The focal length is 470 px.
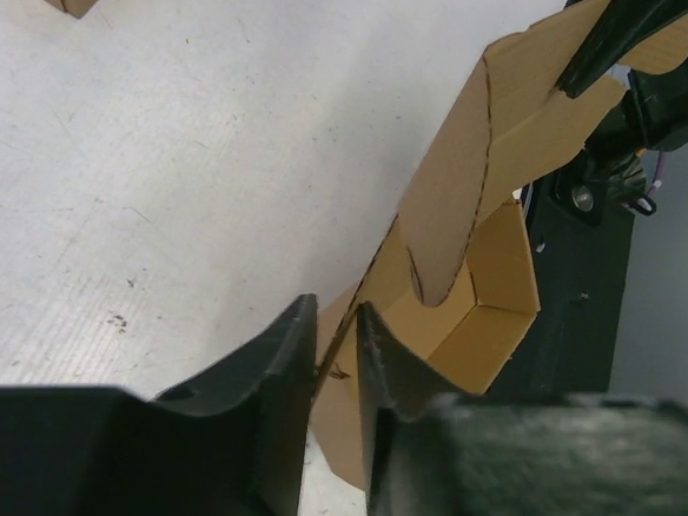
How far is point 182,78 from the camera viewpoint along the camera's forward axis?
34.3 cm

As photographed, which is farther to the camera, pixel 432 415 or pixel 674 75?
pixel 674 75

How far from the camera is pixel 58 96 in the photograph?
306mm

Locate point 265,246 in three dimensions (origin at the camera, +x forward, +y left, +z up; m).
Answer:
(0.340, 0.057, 0.008)

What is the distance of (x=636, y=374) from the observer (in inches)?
18.39

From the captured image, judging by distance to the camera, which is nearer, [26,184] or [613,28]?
[613,28]

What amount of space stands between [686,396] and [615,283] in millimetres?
131

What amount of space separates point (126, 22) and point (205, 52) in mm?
57

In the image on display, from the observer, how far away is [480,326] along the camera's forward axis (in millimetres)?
342

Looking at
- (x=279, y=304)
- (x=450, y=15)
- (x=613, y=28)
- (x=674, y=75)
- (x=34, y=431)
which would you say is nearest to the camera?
(x=34, y=431)

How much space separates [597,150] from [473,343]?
0.298 meters

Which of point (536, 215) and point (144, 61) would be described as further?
point (536, 215)

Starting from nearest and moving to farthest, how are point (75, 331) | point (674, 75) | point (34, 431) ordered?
point (34, 431), point (75, 331), point (674, 75)

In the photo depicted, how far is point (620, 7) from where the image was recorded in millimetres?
137

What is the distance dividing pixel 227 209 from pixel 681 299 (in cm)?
49.9

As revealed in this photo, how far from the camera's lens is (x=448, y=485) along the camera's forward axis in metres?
0.030

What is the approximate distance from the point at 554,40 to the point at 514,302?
0.235 meters

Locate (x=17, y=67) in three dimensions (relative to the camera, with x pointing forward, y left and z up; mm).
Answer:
(300, 212, 124)

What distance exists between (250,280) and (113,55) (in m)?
0.186

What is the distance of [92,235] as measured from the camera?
296 millimetres

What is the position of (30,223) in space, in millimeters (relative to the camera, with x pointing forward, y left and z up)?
(284, 192, 21)

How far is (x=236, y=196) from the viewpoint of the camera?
1.114 feet

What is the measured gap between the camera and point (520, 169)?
22.8 centimetres
